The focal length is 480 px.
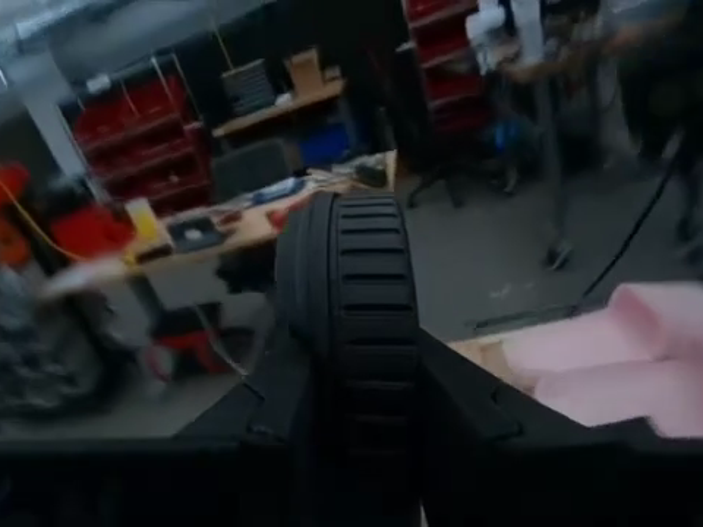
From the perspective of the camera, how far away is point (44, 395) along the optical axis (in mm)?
2716

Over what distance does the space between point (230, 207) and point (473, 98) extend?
2.54m

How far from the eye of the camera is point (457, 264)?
314.9cm

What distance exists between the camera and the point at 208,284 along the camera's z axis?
3.27m

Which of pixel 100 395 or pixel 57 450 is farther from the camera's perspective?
pixel 100 395

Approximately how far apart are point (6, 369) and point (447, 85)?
3.92 metres

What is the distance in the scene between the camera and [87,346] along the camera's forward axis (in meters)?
2.82

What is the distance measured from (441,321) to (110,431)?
6.380 ft

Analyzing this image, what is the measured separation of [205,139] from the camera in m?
4.99

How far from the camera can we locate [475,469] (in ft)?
0.21

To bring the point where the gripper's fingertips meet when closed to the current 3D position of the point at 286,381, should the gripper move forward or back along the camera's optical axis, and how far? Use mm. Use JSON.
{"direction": "back", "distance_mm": 36}

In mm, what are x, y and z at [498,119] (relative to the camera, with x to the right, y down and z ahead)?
(1196, -1181, 3984)

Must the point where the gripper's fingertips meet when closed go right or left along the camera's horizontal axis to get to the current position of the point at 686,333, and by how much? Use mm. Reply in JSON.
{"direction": "right", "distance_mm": 299}

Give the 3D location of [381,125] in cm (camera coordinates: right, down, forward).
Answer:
(27.3, -130.2, 450.8)

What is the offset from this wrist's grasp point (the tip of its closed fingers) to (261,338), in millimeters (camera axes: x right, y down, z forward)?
(-552, 437, 2738)

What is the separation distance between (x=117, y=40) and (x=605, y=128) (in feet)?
14.87

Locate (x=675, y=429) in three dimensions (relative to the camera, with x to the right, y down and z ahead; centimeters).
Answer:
(25.9, 13.3, 39.6)

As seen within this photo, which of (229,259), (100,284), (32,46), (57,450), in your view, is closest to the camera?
(57,450)

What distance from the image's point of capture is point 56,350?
8.525 feet

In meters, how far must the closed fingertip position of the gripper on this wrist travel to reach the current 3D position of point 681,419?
0.41

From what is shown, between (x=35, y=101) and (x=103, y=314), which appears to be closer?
(x=103, y=314)

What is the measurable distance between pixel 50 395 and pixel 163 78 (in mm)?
3404

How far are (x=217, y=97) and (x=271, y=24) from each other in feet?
3.02

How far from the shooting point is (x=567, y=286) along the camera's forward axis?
2590mm

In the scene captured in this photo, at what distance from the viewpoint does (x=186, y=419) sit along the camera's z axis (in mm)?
2443

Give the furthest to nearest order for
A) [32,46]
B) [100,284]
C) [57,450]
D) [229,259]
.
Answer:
[32,46] > [229,259] > [100,284] > [57,450]

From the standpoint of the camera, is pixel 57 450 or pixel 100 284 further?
pixel 100 284
